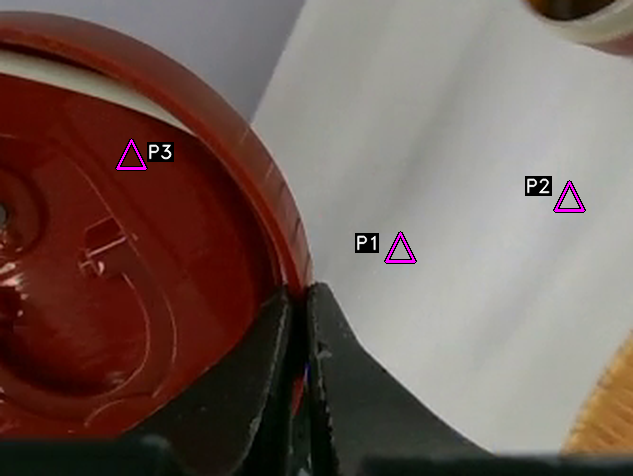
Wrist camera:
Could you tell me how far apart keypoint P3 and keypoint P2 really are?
Straight line: 12.1 in.
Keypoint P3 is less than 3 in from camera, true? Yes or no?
no
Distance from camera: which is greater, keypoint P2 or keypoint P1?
Keypoint P1 is further.
